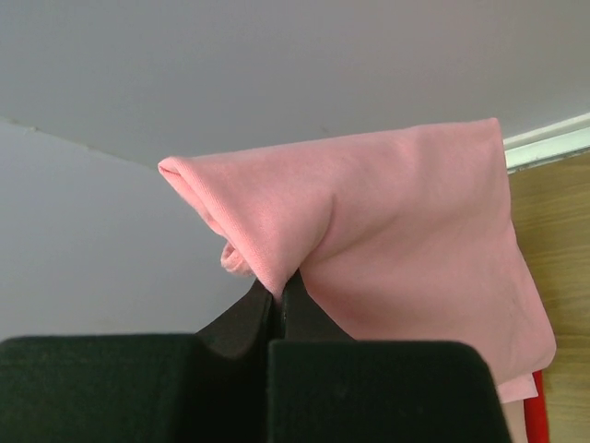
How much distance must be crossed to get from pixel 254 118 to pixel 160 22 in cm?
12.9

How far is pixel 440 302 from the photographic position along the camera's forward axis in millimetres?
185

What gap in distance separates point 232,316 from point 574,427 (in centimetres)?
33.0

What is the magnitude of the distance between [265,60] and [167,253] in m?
0.280

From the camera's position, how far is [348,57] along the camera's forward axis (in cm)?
28.3

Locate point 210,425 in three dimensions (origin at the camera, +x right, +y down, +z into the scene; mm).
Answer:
(-11, 25, 44)

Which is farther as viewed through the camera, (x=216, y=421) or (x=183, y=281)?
(x=183, y=281)

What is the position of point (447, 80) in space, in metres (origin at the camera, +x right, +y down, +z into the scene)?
(0.127, -0.123, 0.303)

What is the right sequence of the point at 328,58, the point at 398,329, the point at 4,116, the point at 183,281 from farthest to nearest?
the point at 183,281 > the point at 4,116 > the point at 328,58 > the point at 398,329

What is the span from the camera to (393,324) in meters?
0.172

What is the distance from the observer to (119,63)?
29.3 centimetres

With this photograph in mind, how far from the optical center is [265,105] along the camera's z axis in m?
0.344

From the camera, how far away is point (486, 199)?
0.201 meters

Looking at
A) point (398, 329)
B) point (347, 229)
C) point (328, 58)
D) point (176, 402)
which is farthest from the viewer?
point (328, 58)

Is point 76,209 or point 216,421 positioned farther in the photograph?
point 76,209

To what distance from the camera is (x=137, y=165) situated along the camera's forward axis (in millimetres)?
456

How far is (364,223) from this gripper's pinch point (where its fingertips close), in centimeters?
4.1

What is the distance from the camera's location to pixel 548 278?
316 millimetres

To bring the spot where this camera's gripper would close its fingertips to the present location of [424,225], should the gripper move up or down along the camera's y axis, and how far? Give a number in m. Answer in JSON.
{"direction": "up", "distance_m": 0.019}

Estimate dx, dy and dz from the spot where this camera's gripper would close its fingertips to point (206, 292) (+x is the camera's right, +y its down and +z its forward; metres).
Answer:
(-0.117, 0.072, 0.344)

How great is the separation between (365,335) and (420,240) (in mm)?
54

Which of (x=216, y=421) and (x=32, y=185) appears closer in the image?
(x=216, y=421)

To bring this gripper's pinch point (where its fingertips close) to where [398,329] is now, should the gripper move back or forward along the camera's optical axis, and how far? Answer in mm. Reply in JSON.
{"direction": "forward", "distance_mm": 25}

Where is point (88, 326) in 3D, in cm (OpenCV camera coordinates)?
(-22.3, 10.7, 38.2)

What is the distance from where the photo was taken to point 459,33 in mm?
257

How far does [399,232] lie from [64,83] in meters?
0.319

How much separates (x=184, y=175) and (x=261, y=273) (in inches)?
1.72
